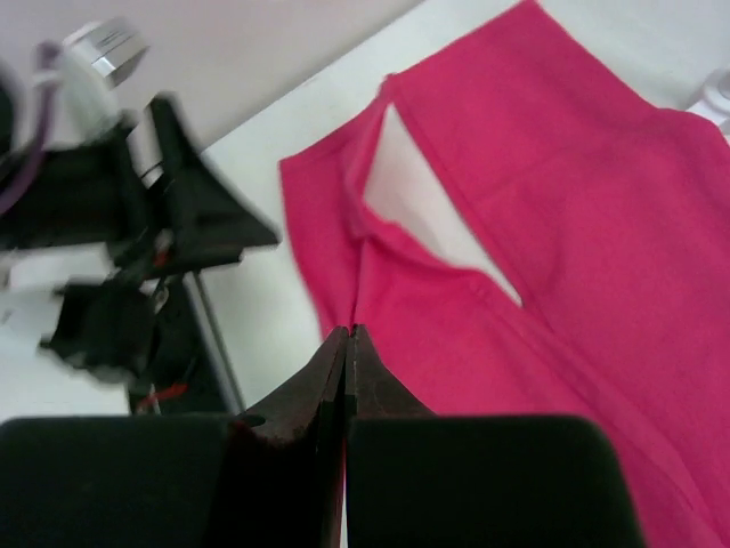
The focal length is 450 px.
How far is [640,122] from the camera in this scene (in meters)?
0.419

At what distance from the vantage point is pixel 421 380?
0.390 m

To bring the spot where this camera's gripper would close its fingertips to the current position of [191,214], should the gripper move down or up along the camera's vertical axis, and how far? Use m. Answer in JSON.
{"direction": "up", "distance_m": 0.058}

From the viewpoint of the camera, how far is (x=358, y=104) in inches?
22.09

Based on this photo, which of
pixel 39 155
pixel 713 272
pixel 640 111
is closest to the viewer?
pixel 39 155

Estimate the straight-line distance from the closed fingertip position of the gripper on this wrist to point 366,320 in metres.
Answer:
0.277

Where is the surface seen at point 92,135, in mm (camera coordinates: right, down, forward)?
(-176, -91, 287)

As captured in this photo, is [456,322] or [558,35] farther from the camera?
[558,35]

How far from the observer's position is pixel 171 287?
1.723ft

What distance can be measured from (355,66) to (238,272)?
0.311m

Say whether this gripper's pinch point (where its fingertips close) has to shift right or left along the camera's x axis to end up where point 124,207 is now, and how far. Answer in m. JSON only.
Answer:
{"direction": "left", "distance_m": 0.141}

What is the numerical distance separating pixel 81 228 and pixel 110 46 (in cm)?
12.2

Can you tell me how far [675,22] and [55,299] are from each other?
65.0 centimetres

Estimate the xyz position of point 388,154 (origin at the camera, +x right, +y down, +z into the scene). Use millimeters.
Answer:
(24, -139, 513)

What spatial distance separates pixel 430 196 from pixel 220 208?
24.0cm

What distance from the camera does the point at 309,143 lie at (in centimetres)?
56.2

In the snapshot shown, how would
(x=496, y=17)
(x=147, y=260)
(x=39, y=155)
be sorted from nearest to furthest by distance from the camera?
(x=39, y=155) → (x=147, y=260) → (x=496, y=17)

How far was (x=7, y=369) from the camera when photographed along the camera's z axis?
569 millimetres

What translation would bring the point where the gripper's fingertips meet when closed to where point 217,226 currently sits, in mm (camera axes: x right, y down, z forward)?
(-94, -53, 149)

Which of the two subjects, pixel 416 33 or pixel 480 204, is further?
pixel 416 33

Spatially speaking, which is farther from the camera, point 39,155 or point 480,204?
point 480,204

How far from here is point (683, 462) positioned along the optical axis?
310 millimetres

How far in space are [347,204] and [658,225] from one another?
0.293m

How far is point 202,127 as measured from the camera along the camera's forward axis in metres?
0.620

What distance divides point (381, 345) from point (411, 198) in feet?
0.537

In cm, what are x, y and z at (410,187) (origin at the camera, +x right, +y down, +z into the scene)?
(4.6, -9.6, 48.6)

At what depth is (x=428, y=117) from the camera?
1.689ft
